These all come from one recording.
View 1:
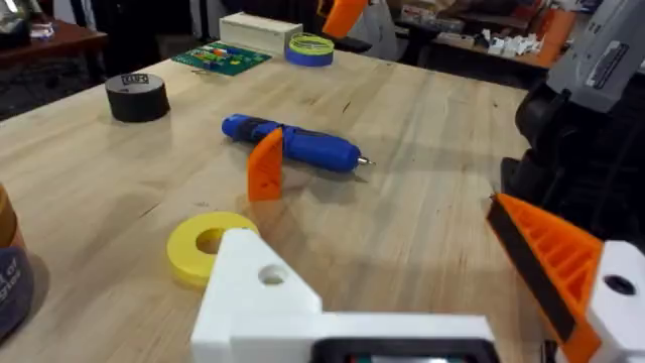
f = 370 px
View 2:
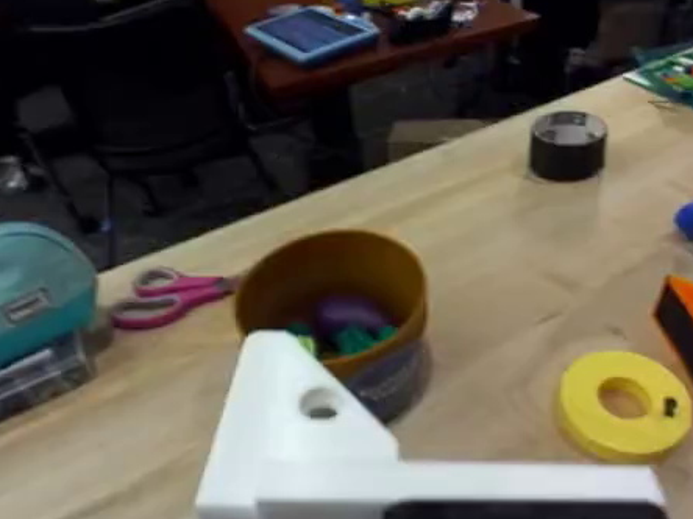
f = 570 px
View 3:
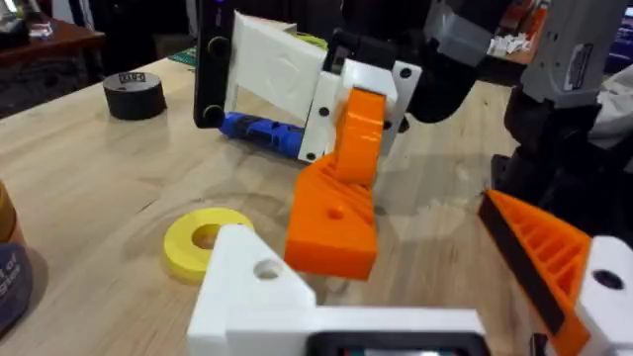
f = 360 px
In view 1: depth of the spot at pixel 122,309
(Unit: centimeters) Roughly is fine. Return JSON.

{"estimate_cm": 31}

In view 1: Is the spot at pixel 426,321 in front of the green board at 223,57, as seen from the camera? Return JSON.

{"estimate": true}

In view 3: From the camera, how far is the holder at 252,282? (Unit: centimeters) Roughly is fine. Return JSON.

{"estimate_cm": 12}

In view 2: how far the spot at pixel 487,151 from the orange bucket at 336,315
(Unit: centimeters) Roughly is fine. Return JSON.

{"estimate_cm": 35}

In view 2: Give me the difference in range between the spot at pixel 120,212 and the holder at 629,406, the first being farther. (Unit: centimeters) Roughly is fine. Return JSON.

{"estimate_cm": 202}

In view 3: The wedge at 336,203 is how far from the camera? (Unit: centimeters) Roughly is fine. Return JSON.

{"estimate_cm": 17}

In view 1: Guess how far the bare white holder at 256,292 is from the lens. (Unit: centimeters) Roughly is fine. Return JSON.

{"estimate_cm": 12}

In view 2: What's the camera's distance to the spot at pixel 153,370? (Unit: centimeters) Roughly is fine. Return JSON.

{"estimate_cm": 50}

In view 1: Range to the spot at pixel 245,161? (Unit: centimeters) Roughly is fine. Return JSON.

{"estimate_cm": 51}

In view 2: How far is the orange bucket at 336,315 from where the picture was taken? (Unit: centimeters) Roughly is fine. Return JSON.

{"estimate_cm": 46}

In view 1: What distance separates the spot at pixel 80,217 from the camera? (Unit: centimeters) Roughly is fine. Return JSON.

{"estimate_cm": 39}

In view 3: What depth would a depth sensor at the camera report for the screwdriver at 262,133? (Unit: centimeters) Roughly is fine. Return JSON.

{"estimate_cm": 51}

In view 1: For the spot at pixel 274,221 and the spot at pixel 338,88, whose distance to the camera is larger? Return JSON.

{"estimate": "spot at pixel 338,88"}

